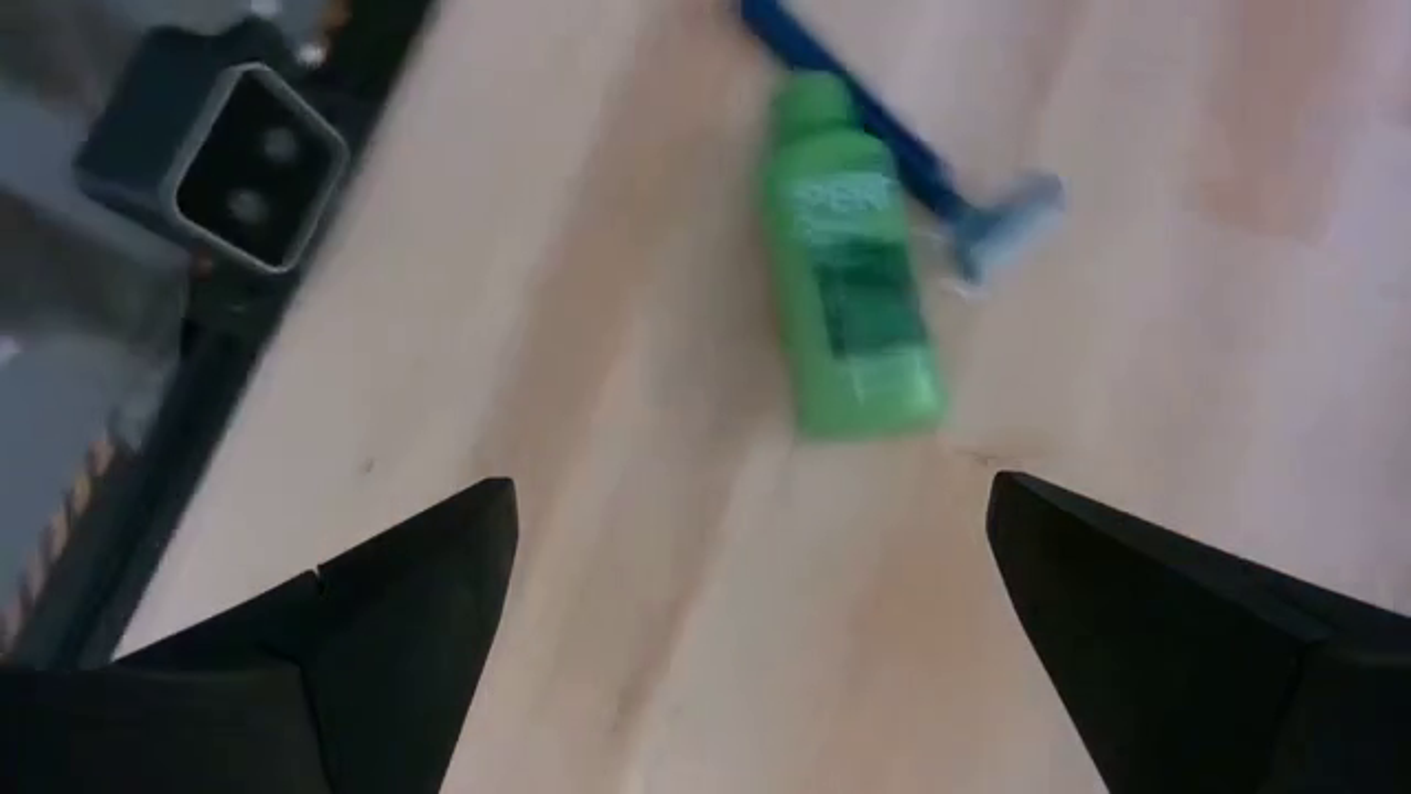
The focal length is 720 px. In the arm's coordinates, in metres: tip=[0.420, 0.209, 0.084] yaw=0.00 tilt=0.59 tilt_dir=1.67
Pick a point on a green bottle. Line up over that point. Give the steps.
Green bottle: pixel (869, 389)
Spot straight below the gripper: (762, 536)
Offset right in the picture ≈ 0.025 m
Offset up in the picture ≈ 0.034 m
Picture right, in the arm's axes = (cos(yaw), sin(yaw)) = (cos(0.00), sin(0.00)) = (1.000, 0.000)
Picture up, in the arm's axes = (-sin(yaw), cos(yaw)) = (0.000, 1.000)
Move = offset right · picture right + offset up · picture up = 0.025 · (1.000, 0.000) + 0.034 · (0.000, 1.000) = (0.025, 0.034) m
Goal = tip + move = (0.420, 0.209) + (0.025, 0.034) = (0.445, 0.243) m
Distance to move = √(0.025² + 0.034²) = 0.042 m
Lined up already (within 0.02 m)? 0.042 ≥ 0.02, so no
